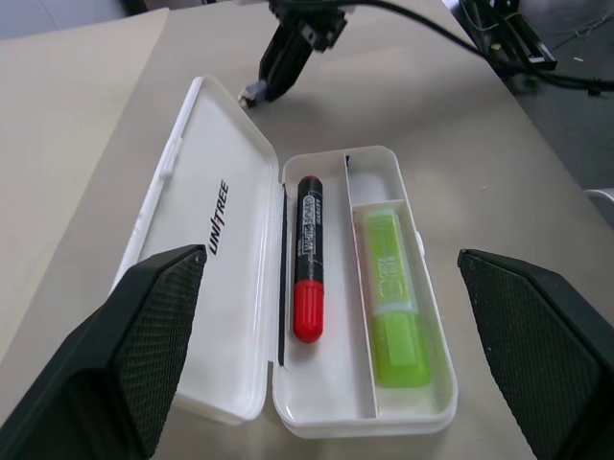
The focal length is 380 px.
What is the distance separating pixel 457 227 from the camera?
0.812 feet

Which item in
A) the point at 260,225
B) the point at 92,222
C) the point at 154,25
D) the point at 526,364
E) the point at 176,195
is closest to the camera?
the point at 526,364

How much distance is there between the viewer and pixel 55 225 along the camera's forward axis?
31.3 cm

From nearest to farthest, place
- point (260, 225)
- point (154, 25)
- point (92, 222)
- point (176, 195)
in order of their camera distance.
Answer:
point (176, 195) → point (260, 225) → point (92, 222) → point (154, 25)

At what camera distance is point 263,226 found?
0.751ft

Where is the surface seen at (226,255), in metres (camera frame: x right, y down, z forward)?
(-0.039, 0.012, 0.187)

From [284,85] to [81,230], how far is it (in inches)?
8.51

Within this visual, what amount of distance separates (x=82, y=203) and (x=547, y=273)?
350 mm

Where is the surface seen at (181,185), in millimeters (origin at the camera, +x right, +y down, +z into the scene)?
(-57, -21, 174)

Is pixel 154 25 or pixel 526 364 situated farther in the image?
pixel 154 25

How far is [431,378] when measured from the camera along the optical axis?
18.4 centimetres

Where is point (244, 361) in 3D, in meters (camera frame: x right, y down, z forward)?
(-0.027, 0.056, 0.163)

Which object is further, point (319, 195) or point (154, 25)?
point (154, 25)

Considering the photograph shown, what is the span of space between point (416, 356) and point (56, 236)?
290mm

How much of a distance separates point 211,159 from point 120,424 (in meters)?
0.163

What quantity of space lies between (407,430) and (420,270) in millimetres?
84

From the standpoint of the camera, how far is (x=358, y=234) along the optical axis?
0.798ft

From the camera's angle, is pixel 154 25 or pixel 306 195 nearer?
pixel 306 195

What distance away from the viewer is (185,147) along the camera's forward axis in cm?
18.7

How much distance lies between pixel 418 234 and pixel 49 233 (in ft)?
0.952

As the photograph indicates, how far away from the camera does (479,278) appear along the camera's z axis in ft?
0.306

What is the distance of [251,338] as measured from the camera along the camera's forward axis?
17.3 cm

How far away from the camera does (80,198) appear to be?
12.99 inches
